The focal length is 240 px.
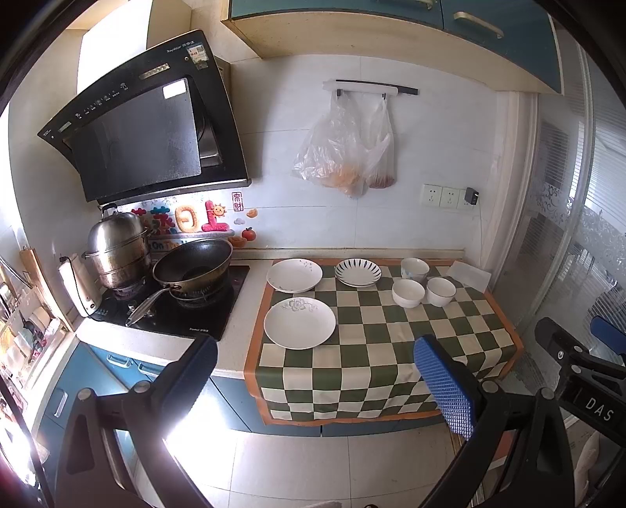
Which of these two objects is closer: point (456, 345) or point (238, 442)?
point (456, 345)

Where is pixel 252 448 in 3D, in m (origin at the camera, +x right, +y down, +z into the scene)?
(-0.318, 0.950, 0.938)

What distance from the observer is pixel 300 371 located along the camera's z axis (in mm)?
570

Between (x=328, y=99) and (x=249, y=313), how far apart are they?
77.1cm

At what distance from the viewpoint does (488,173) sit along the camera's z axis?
77.4cm

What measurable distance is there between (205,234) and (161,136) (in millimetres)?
514

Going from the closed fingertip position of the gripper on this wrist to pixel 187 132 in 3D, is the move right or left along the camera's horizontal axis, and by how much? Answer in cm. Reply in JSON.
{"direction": "left", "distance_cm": 36.0}

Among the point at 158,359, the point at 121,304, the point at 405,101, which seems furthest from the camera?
the point at 121,304

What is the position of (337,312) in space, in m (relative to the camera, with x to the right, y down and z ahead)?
(0.074, 0.153, 0.753)

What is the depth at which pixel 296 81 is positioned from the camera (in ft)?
2.086

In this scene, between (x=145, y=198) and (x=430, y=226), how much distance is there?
1.185 m

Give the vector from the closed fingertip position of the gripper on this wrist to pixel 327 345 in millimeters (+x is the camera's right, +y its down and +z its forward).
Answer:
(36, 190, 511)

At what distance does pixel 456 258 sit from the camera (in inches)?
39.73

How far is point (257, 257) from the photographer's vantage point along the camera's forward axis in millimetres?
1026

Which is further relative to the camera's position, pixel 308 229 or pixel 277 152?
pixel 308 229

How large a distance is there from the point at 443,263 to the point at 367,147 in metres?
0.626

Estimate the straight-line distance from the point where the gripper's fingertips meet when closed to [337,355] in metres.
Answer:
0.529

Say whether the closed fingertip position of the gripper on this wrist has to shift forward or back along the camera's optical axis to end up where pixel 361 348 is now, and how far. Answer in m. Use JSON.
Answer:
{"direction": "forward", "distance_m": 0.499}

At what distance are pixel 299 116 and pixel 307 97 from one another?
2.97 inches

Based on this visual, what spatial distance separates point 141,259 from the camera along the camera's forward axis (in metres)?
0.759

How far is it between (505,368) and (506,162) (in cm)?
77.0

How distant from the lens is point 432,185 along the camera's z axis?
83.3cm

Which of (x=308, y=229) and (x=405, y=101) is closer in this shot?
(x=405, y=101)

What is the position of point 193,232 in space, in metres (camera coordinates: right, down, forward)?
(-0.546, -0.145, 0.973)

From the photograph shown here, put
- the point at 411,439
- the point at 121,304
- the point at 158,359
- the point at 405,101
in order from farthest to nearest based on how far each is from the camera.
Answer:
the point at 411,439 → the point at 121,304 → the point at 405,101 → the point at 158,359

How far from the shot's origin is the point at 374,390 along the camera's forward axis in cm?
58.2

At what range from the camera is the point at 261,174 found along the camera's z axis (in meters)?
0.835
